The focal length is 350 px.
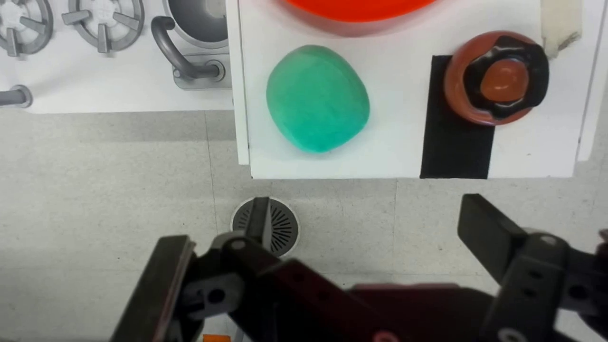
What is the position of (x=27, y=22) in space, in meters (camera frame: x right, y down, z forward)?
(-0.474, -0.256, 0.599)

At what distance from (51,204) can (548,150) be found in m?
1.435

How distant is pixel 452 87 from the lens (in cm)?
22.4

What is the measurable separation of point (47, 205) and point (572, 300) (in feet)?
4.851

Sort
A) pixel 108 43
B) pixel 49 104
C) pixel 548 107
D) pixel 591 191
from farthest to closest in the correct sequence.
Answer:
pixel 591 191
pixel 49 104
pixel 108 43
pixel 548 107

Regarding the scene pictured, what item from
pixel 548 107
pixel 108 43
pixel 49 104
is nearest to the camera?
pixel 548 107

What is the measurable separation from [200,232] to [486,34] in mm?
1136

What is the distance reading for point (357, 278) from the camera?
1.213 meters

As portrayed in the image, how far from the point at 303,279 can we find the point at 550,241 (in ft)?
0.279

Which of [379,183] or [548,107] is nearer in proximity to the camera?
[548,107]

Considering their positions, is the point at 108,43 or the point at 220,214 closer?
the point at 108,43

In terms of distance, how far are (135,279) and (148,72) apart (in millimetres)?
934

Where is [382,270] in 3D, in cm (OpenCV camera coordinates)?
(27.2, 34.4, 119.8)

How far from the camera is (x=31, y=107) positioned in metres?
0.660

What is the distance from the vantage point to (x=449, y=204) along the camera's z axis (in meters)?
1.116

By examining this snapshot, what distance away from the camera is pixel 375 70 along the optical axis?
24.4cm

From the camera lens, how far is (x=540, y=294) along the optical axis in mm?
85

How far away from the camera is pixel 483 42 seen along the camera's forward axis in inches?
8.37

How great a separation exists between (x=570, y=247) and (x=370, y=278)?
115.9cm

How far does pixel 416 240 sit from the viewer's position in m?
1.158

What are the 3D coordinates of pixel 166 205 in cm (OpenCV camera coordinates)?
(-46.4, 12.0, 118.6)

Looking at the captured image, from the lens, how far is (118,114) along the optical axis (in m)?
1.108

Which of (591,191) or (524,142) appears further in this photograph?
(591,191)
